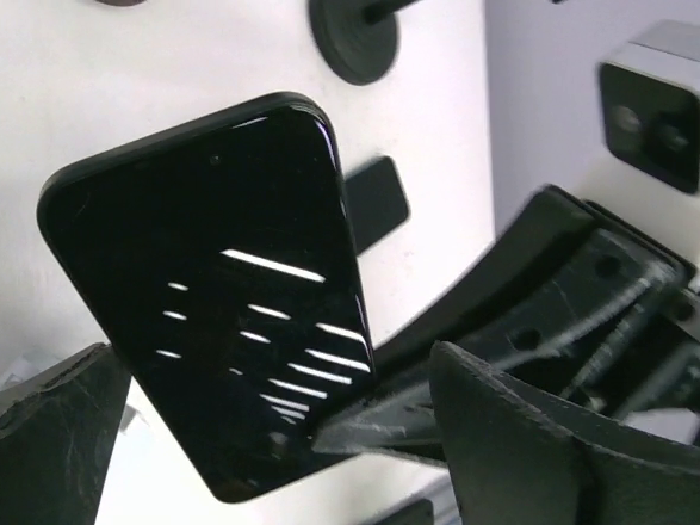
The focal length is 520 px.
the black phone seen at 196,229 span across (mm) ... 67
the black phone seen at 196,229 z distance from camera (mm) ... 121
